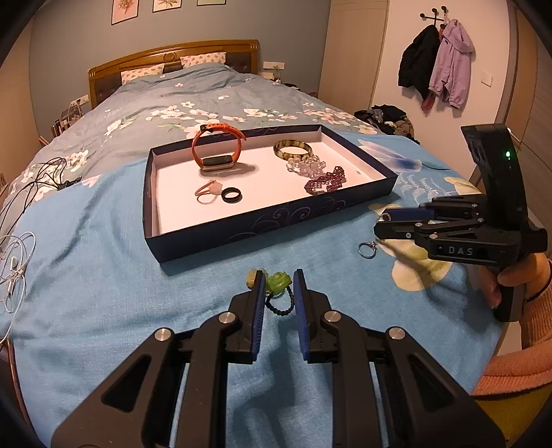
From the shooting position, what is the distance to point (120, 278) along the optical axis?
0.143 metres

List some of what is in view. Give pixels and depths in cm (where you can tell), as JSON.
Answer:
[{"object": "orange sleeve", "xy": [538, 327]}, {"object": "green rose ring", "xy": [277, 282]}, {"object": "dark blue tray", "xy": [268, 224], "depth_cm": 19.2}, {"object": "orange watch", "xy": [217, 152], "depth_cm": 30.3}]

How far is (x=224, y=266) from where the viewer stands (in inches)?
6.63

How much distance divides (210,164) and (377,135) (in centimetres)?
42.3

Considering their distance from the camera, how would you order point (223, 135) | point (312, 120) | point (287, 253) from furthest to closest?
point (312, 120)
point (223, 135)
point (287, 253)

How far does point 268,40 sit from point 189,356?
2592mm

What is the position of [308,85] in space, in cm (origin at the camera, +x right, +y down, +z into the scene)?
(38.7, -172.6, 226.7)

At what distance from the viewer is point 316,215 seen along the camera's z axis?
21.7cm

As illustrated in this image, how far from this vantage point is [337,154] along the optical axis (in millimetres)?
342

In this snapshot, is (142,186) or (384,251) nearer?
(384,251)

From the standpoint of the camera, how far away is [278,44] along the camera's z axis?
173.6 cm

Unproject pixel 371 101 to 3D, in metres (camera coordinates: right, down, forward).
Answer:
(0.907, -1.181, 1.691)

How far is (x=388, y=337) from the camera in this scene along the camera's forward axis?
2.38 inches

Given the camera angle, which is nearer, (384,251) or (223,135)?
(384,251)

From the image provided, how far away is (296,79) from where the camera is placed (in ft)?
7.039

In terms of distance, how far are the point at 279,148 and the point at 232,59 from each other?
2015 millimetres

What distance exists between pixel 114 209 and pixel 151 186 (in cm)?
5.9

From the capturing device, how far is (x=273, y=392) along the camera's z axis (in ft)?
0.333
